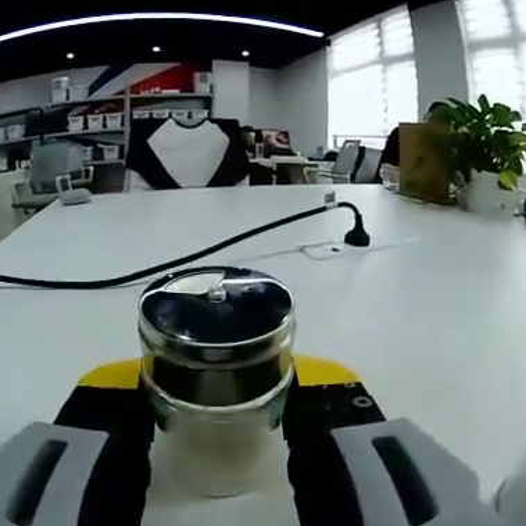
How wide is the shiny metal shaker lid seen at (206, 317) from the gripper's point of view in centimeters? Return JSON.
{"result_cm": 4.5}
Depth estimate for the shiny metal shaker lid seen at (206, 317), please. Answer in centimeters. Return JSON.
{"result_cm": 7.8}
